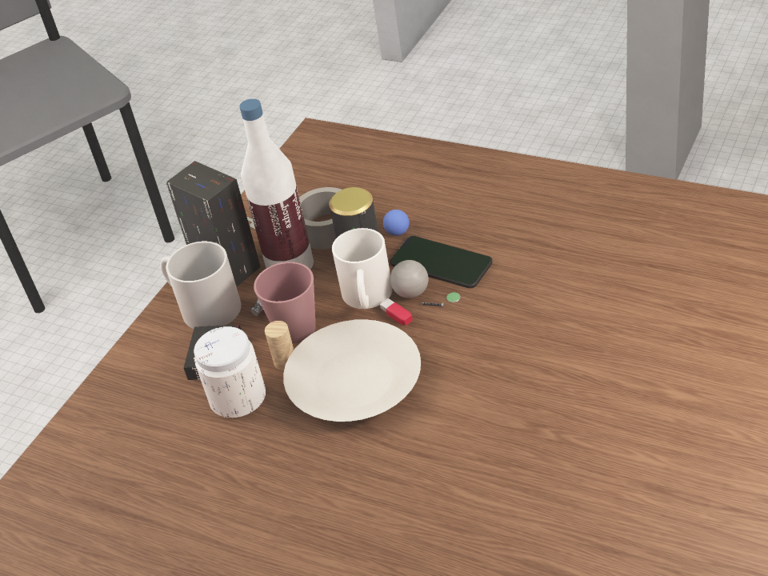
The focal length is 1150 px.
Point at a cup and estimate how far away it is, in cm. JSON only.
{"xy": [285, 289], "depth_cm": 169.9}
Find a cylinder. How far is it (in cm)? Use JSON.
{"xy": [279, 342], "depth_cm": 161.1}
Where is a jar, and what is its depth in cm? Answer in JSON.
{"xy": [229, 372], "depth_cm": 153.0}
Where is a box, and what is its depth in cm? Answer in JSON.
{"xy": [214, 215], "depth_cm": 169.5}
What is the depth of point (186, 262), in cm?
174.3
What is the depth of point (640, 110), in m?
2.83
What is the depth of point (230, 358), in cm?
152.5
